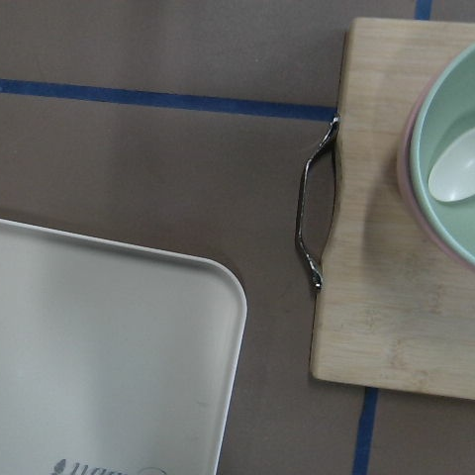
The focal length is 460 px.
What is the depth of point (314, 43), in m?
0.311
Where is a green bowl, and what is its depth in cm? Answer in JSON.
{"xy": [457, 104], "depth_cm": 25.2}
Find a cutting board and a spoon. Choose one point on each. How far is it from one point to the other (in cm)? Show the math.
Cutting board: at (403, 324), depth ≈ 29.6 cm
Spoon: at (462, 172), depth ≈ 26.0 cm
Difference in the image plane ≈ 9.5 cm
Depth difference = 29.6 - 26.0 = 3.6 cm
Straight-line distance = √(difference in the image plane² + depth difference²) = √(9.5² + 3.6²) = 10.2 cm
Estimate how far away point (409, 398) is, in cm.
31.1
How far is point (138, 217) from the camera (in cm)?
32.9
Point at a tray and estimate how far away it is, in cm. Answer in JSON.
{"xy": [24, 348], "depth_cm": 34.0}
